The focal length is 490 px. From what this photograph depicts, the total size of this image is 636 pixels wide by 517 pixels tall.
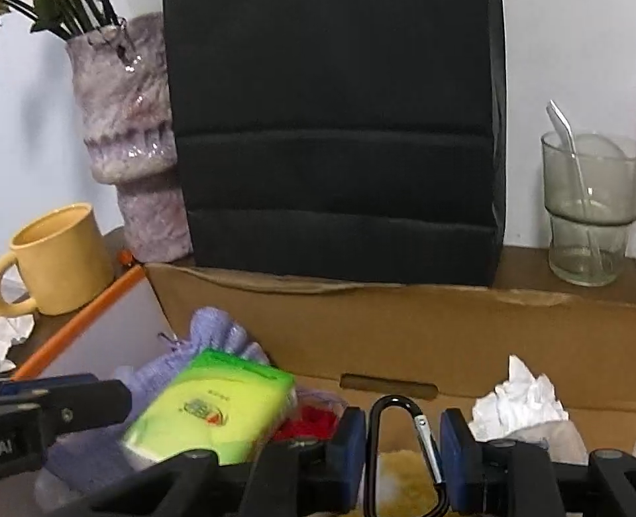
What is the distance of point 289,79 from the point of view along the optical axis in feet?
1.075

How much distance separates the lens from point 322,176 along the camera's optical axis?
1.143 ft

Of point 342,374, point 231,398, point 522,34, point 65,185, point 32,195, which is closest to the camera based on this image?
point 231,398

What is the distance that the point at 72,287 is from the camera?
42.3cm

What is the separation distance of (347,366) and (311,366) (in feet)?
0.079

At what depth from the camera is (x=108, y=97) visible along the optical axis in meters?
0.394

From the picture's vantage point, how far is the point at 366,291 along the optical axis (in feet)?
0.817

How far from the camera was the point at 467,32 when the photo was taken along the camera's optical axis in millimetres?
256

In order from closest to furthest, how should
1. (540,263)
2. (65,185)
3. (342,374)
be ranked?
1. (342,374)
2. (540,263)
3. (65,185)

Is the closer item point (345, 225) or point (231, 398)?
point (231, 398)

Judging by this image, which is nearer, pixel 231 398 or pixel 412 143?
pixel 231 398

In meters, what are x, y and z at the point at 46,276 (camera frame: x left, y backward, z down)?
(0.254, -0.409, 0.011)

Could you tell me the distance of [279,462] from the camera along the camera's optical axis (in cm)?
8.5

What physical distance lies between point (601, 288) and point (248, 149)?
291mm

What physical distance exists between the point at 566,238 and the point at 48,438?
13.57 inches

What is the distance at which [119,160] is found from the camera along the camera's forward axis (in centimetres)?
41.9

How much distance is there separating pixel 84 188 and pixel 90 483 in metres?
0.581

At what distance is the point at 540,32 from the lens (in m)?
0.334

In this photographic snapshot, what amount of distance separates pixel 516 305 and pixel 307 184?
0.188 metres

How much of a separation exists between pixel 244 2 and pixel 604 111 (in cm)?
29.0

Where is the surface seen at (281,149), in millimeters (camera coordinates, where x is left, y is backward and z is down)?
(27, -353, -79)

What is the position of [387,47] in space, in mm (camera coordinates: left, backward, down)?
(-39, -286, -132)

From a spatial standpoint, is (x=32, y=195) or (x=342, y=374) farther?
(x=32, y=195)
